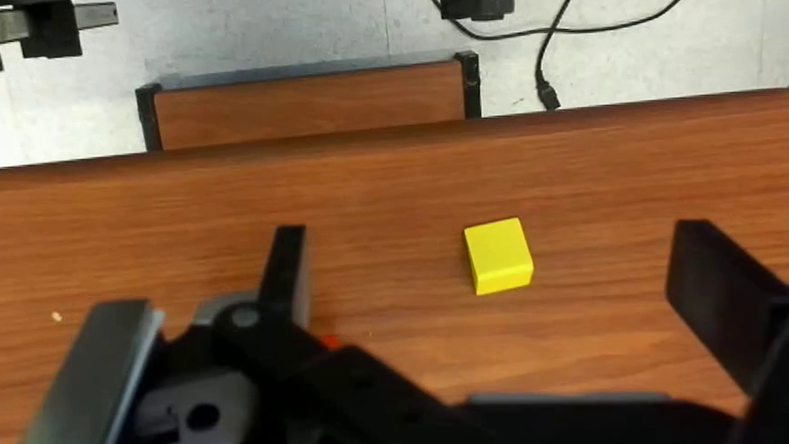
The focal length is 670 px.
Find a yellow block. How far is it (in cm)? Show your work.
Position in the image: (499, 248)
Opposite edges: (492, 223), (506, 289)
Span in pixels = sqrt((506 - 492)^2 + (289 - 223)^2) = 67 px
Real span ≈ 3.5 cm
Distance = focal length * real span / span in pixels = 670 * 3.5 / 67 = 35.0 cm
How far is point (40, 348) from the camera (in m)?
0.36
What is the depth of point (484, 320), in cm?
36.4
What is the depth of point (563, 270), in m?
0.36
